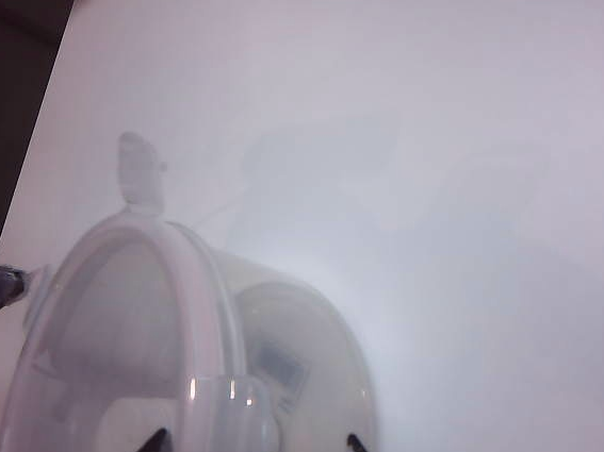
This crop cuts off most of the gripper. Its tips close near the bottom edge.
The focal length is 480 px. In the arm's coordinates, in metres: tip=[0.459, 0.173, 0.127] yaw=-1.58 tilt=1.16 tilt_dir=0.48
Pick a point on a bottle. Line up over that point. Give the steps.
Bottle: at (286, 368)
Where the gripper would land: (478, 442)
Gap right in the picture ≈ -0.080 m
Gap up in the picture ≈ 0.028 m
Picture right, in the arm's axes = (cos(yaw), sin(yaw)) = (cos(-1.58), sin(-1.58)) = (-0.009, -1.000)
Picture up, in the arm's axes = (-sin(yaw), cos(yaw)) = (1.000, -0.009)
Move = gap right * picture right + gap up * picture up = -0.080 * (-0.009, -1.000) + 0.028 * (1.000, -0.009) = (0.029, 0.080) m
New position = tip + move = (0.459, 0.173) + (0.029, 0.080) = (0.488, 0.253) m
Length of the move = sqrt(0.029^2 + 0.080^2) = 0.085 m
Already lined up (within 0.02 m)? 0.085 >= 0.02, so no
